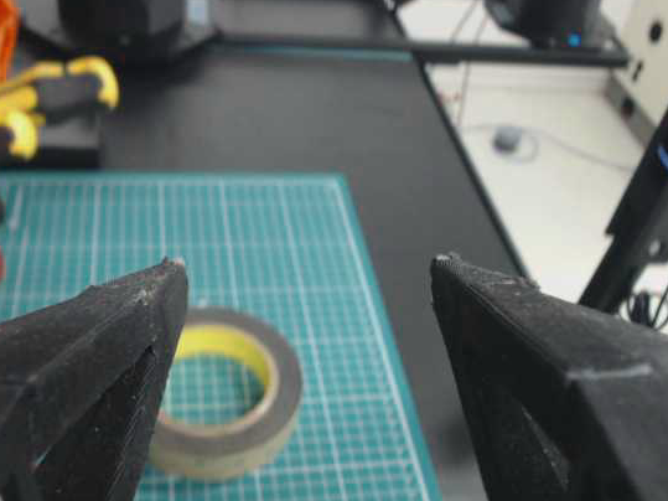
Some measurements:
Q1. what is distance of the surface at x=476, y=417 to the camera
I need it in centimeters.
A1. 13.7 cm

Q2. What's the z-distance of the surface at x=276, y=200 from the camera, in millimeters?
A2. 668 mm

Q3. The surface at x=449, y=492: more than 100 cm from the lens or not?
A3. no

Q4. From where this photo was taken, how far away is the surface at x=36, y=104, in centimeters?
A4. 41.1 cm

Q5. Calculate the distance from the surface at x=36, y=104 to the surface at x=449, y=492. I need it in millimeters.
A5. 330 mm

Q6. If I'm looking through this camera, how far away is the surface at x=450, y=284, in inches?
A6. 5.8 in

